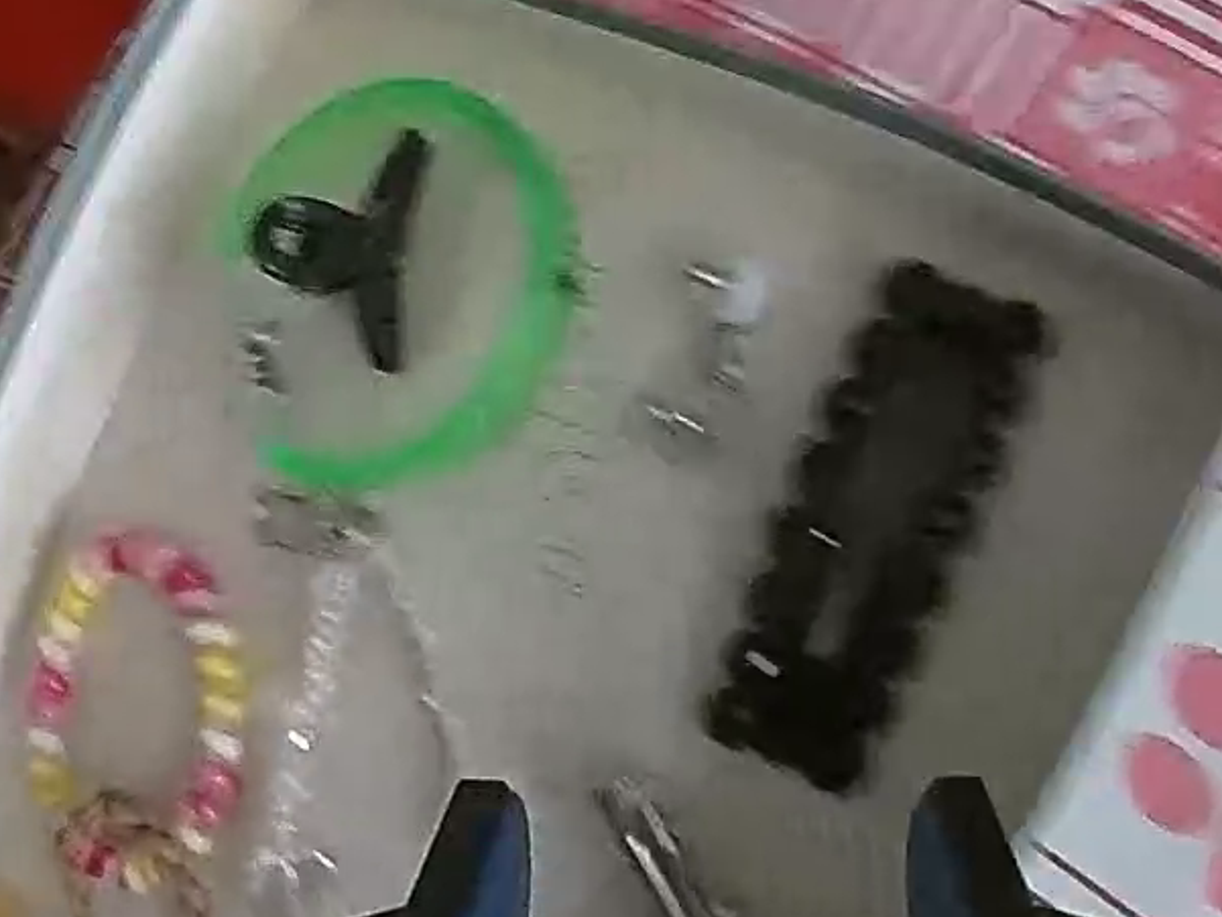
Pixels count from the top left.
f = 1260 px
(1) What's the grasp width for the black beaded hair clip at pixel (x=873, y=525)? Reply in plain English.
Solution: Measured across, the black beaded hair clip at pixel (x=873, y=525) comes to 2.7cm.
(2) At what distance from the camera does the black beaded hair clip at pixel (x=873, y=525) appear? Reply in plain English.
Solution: The range from the camera to the black beaded hair clip at pixel (x=873, y=525) is 19.1cm.
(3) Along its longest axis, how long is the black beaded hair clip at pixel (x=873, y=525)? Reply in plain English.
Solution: Tip to tip, the black beaded hair clip at pixel (x=873, y=525) measures about 8.0cm.
